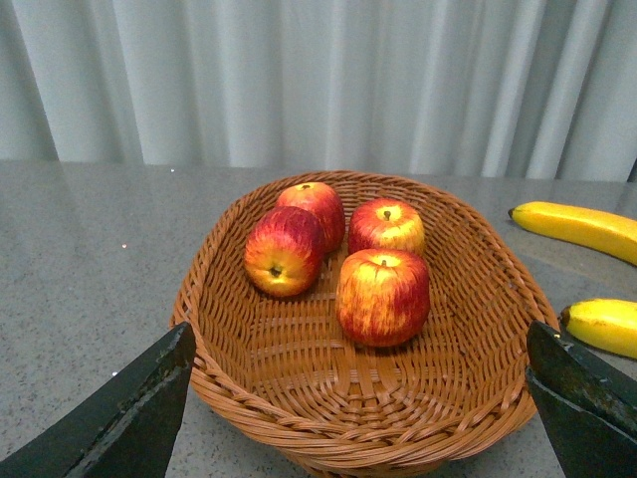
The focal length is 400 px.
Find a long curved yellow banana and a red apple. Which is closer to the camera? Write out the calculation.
Long curved yellow banana: pixel (609, 233), depth ≈ 42.5 cm
Red apple: pixel (317, 198), depth ≈ 36.6 cm
Depths: 36.6 < 42.5
Closer: red apple
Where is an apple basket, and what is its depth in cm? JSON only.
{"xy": [348, 408], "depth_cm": 24.5}
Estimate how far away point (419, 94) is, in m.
0.61
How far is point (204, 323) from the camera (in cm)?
24.5
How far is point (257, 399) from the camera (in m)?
0.18
